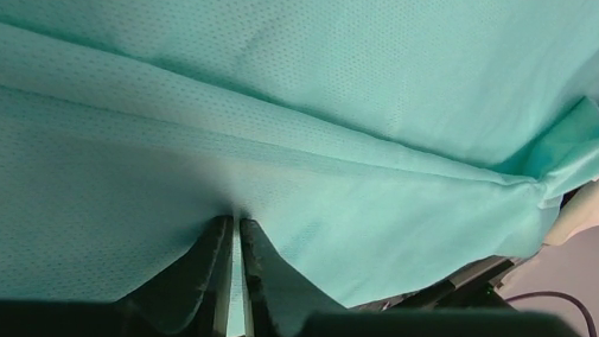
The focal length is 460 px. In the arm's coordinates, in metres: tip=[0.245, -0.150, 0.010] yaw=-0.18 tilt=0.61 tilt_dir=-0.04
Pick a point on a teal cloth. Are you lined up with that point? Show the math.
Teal cloth: pixel (367, 67)
Where the gripper would land if lowered vertically: (231, 226)
Gap right in the image ≈ 0.053 m
Gap up in the image ≈ 0.040 m
Image right, in the arm's axes = (cos(yaw), sin(yaw)) = (cos(-0.18), sin(-0.18)) = (0.984, -0.179)
Image up, in the arm's axes = (-sin(yaw), cos(yaw)) = (0.179, 0.984)
Move = gap right × image right + gap up × image up = 0.053 × (0.984, -0.179) + 0.040 × (0.179, 0.984) = (0.059, 0.030) m
Goal = tip + move = (0.245, -0.150) + (0.059, 0.030) = (0.304, -0.120) m
Length of the move = √(0.059² + 0.030²) = 0.066 m
Lined up (within 0.02 m)? 0.066 ≥ 0.02, so no
